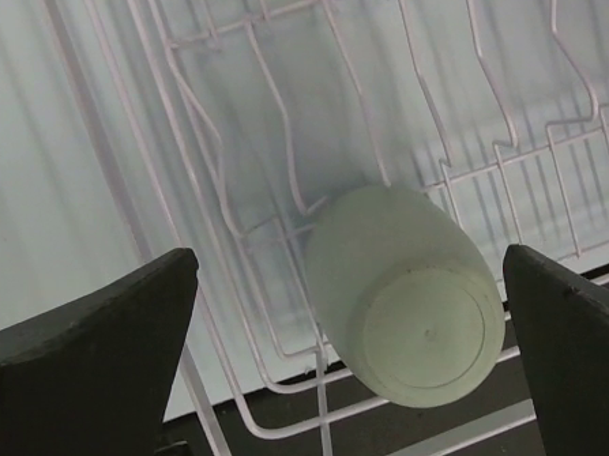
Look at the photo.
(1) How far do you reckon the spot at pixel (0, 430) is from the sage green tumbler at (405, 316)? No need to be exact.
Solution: About 113 mm
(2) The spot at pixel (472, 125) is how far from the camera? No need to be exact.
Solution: About 289 mm
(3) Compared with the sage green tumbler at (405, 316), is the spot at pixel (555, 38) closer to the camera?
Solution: No
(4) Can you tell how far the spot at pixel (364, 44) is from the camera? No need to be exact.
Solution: About 282 mm
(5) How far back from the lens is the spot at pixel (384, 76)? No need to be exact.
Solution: About 285 mm
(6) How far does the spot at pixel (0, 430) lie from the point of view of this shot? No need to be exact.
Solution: About 75 mm
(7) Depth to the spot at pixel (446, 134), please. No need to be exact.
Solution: About 289 mm
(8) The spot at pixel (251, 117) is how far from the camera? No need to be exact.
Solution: About 288 mm
